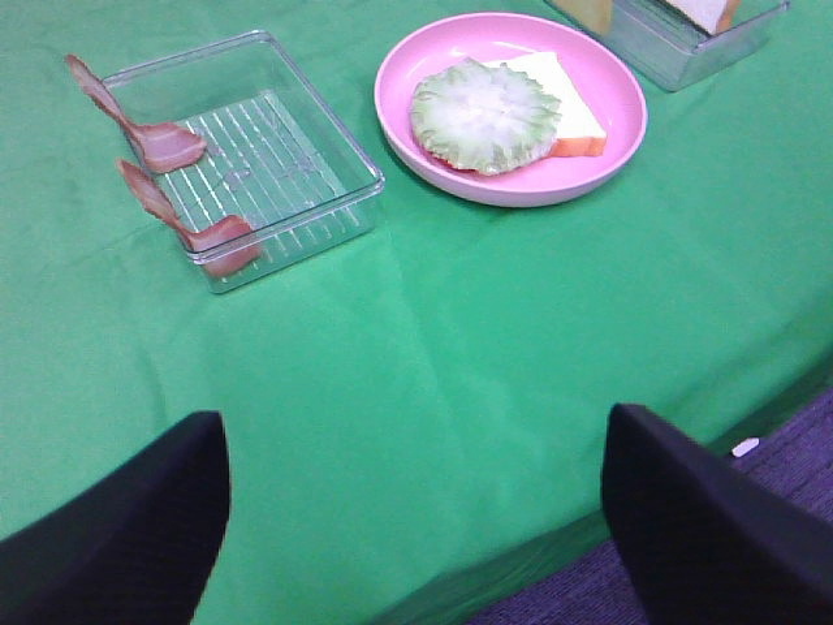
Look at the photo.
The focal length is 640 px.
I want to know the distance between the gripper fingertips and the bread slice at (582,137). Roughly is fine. 41 cm from the fingertips.
